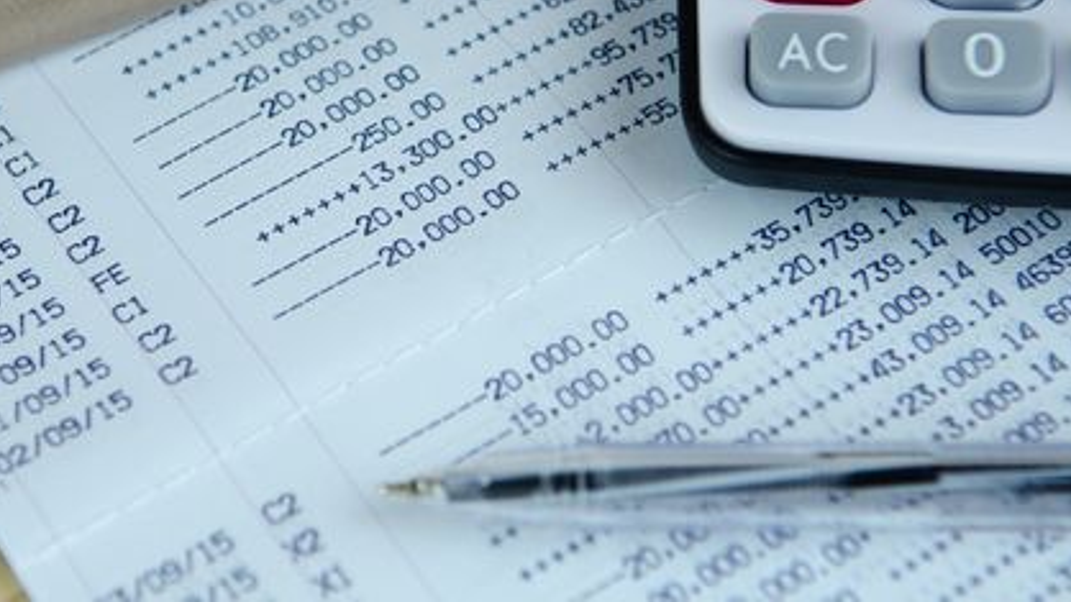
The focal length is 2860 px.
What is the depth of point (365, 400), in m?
0.29
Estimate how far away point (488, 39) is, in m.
0.32
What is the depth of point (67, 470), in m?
0.29
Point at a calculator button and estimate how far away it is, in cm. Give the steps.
Location: (987, 65)
Edge pixels: (923, 62), (1051, 70)
Span in pixels = √((1051 − 923)² + (70 − 62)²) = 128 px
Physical span ≈ 1.3 cm
Depth = focal length × physical span / span in pixels = 2860 × 1.3 / 128 = 29.0 cm
